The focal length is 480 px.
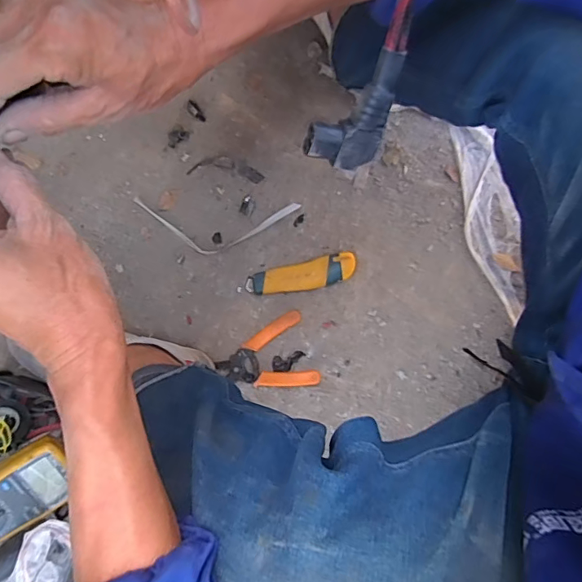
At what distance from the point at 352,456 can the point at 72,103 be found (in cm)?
26.8

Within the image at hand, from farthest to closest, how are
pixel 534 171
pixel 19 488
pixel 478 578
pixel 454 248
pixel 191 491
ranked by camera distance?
pixel 454 248
pixel 19 488
pixel 534 171
pixel 191 491
pixel 478 578

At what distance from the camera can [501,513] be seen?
0.312 metres

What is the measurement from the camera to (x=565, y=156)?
13.68 inches

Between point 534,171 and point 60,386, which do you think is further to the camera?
point 534,171

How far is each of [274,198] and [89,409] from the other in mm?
496

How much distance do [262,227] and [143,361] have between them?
0.253 m

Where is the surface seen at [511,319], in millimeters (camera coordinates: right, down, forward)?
(310, 41, 680)

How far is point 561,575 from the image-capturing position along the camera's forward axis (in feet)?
0.724

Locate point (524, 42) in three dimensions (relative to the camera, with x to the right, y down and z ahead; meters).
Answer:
(0.153, -0.162, 0.317)

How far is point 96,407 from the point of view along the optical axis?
268 millimetres

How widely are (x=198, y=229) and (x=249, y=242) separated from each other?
79 millimetres

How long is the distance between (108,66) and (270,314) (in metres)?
0.465

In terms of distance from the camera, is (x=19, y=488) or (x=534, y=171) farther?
(x=19, y=488)

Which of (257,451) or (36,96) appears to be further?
(257,451)

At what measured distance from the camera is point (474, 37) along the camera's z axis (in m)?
0.372

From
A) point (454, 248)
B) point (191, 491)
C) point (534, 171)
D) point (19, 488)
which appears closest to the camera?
point (191, 491)

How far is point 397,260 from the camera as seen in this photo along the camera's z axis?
27.40 inches

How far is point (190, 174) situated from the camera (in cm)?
71.6

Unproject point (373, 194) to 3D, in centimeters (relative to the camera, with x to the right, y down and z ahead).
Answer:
(12.1, -14.2, 70.9)

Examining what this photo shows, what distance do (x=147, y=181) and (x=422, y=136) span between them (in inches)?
16.39

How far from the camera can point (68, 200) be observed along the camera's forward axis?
0.717 metres

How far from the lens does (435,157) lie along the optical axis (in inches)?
28.28
